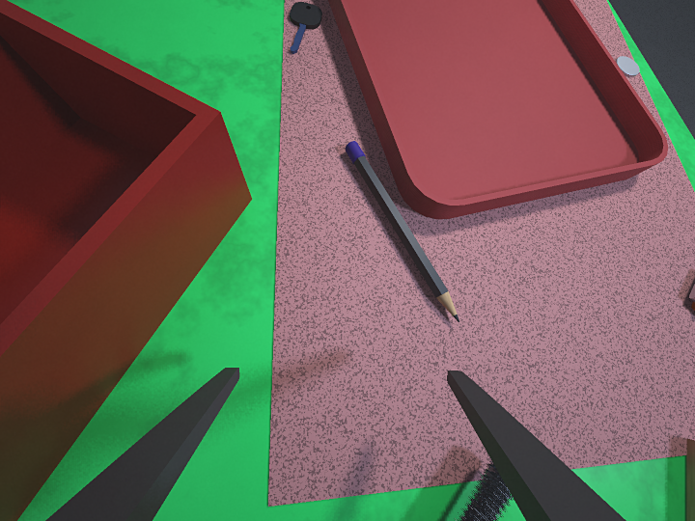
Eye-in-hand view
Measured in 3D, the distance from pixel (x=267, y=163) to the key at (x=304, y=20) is 13.8 cm.
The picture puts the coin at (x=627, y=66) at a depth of 27.5 cm.
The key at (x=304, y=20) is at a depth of 23.1 cm.
